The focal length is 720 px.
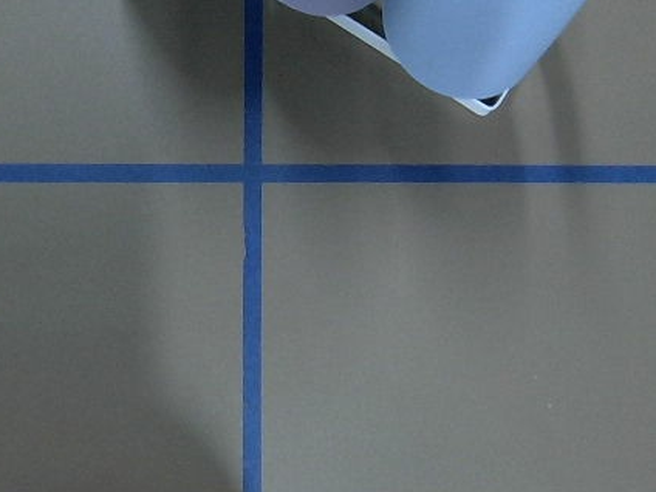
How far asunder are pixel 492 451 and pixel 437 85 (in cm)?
20.1

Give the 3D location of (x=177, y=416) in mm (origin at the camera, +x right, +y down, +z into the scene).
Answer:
(-82, 93, 382)

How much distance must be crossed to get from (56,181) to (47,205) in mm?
14

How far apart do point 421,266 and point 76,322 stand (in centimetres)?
19.1

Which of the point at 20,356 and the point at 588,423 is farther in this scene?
the point at 588,423

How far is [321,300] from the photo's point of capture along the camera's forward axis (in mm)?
394

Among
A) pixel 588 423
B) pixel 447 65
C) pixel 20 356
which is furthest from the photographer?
pixel 588 423

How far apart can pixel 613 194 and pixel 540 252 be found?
0.053 m

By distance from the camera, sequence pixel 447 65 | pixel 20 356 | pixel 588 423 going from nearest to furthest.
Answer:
pixel 447 65, pixel 20 356, pixel 588 423

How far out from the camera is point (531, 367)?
15.88 inches

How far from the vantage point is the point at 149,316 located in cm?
38.4

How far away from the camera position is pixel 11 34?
384mm

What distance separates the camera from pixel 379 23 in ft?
1.297

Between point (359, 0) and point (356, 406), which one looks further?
point (356, 406)

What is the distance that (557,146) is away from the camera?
41.1 centimetres

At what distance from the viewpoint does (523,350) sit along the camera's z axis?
1.323 ft

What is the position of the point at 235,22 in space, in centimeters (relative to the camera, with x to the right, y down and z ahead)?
(-5.1, -12.4, 39.7)

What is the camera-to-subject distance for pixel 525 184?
1.340 feet

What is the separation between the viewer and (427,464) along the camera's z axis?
0.395 m

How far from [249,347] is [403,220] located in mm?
110

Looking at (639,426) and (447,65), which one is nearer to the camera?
(447,65)

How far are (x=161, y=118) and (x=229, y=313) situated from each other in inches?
4.48

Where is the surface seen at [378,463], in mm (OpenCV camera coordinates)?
(27, 119, 392)
